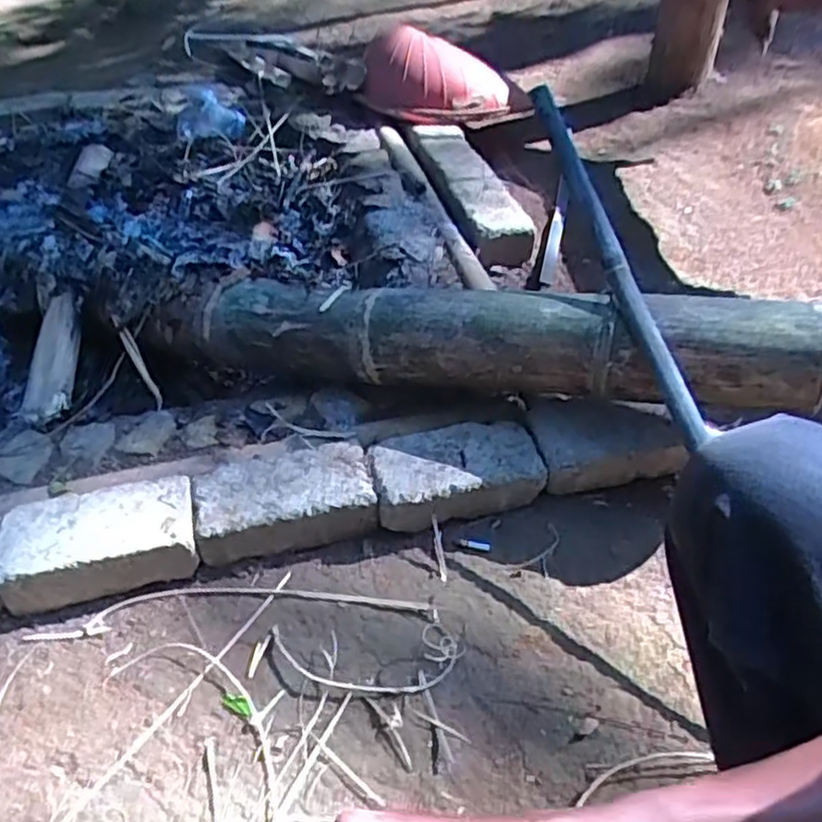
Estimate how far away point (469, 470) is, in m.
0.87
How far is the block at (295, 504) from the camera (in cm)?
87.6
